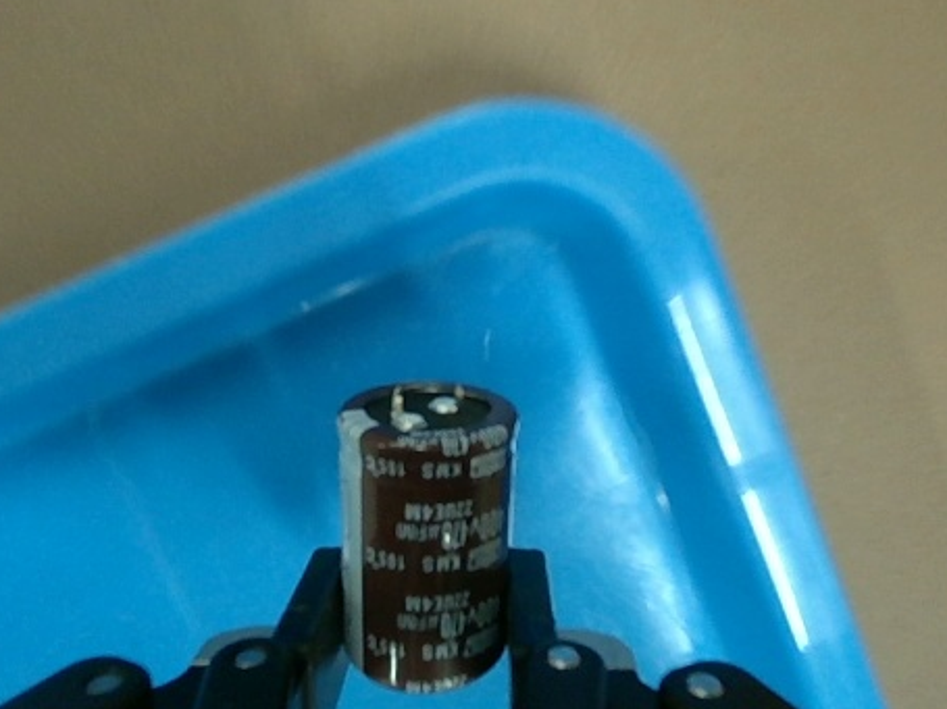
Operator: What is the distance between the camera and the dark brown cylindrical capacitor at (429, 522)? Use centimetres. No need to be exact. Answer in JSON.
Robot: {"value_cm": 13}
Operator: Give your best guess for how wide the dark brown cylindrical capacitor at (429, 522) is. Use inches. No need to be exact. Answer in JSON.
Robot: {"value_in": 1}
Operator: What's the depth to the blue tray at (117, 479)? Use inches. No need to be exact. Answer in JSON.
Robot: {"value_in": 7}
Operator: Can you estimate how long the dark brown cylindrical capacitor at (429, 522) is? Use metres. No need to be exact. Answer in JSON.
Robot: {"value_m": 0.05}
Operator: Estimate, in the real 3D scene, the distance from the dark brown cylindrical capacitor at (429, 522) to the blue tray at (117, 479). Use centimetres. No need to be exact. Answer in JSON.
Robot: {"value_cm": 9}
